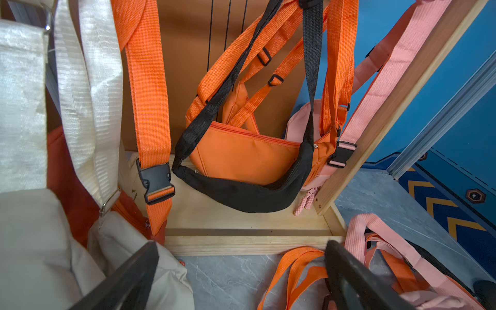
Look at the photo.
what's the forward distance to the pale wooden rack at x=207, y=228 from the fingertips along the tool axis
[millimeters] ~227 millimeters.
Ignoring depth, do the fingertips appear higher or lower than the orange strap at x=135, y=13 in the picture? Lower.
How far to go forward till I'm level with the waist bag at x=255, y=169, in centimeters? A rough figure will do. ~27 centimeters.
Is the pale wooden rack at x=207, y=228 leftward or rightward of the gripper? Left.
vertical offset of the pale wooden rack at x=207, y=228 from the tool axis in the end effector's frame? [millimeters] Down by 248 millimeters.
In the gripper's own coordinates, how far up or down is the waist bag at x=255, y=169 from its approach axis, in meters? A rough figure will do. Down by 0.12 meters.
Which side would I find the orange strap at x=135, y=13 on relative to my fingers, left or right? Left.
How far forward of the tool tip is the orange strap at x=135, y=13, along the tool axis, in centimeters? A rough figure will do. ~17 centimeters.
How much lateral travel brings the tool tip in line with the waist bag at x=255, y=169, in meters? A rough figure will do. Right by 0.03 meters.
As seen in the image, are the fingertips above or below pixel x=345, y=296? Above.
